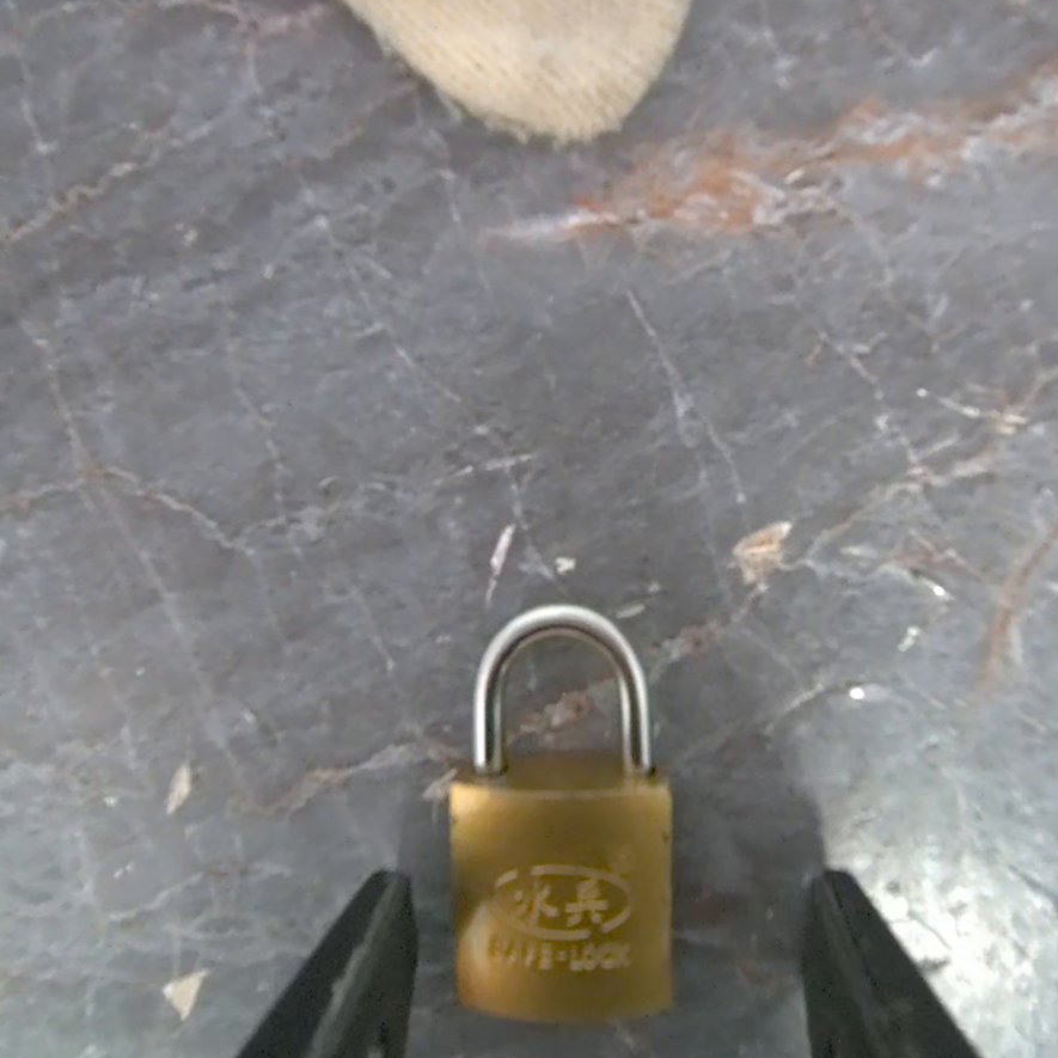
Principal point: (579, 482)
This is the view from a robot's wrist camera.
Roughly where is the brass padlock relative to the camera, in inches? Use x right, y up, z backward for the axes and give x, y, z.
[-0.2, -1.4, -3.5]

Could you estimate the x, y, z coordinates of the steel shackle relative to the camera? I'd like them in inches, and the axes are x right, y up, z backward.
[-0.2, -0.7, -3.8]

